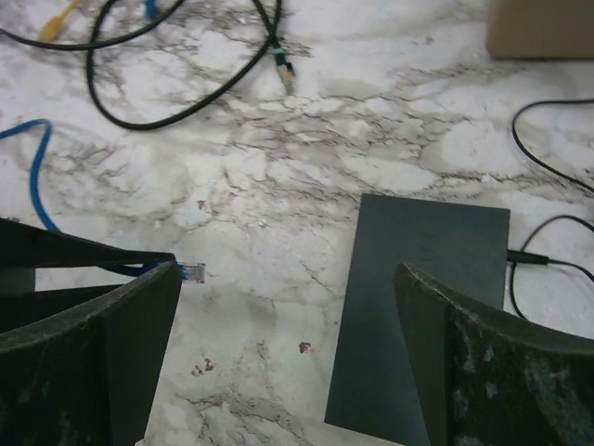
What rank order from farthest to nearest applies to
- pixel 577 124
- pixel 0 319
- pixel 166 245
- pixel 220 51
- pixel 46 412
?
pixel 220 51 > pixel 166 245 > pixel 577 124 > pixel 0 319 > pixel 46 412

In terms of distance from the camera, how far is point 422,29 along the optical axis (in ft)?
1.037

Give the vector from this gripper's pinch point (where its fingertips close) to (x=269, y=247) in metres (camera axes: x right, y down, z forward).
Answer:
(-0.019, -0.001, 0.150)

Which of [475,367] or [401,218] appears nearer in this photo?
[475,367]

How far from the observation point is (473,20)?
30.6 cm

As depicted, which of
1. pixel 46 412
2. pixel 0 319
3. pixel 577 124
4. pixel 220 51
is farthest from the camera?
pixel 220 51

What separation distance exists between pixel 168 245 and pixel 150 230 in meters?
0.025

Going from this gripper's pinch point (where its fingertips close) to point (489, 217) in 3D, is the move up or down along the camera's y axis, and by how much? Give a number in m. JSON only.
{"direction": "up", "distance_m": 0.025}

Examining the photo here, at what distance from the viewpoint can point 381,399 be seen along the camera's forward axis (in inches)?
9.08

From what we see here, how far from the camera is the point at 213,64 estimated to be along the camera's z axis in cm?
36.2

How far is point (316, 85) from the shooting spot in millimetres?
328

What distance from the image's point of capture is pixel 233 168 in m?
0.326

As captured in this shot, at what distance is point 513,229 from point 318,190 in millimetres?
148

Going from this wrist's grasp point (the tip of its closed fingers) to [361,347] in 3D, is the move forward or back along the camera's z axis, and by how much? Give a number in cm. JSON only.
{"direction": "forward", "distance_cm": 9.2}

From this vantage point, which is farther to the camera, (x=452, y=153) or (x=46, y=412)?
(x=452, y=153)

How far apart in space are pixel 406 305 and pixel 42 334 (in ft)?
0.359

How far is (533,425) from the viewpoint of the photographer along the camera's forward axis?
0.063 m

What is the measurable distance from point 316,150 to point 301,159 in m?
0.015

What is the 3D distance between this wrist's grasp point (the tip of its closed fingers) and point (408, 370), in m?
0.133

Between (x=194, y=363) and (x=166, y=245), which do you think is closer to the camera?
(x=194, y=363)

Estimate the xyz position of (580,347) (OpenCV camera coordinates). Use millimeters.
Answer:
(49, 21, 63)

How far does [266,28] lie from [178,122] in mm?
125

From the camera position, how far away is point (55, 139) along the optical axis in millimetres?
389

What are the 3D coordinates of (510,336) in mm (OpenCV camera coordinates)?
(43, 22, 73)

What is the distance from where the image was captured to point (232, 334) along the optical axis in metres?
0.289

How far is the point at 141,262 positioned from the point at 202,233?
0.110 meters

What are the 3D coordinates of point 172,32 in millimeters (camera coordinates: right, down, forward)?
(-137, -206, 386)
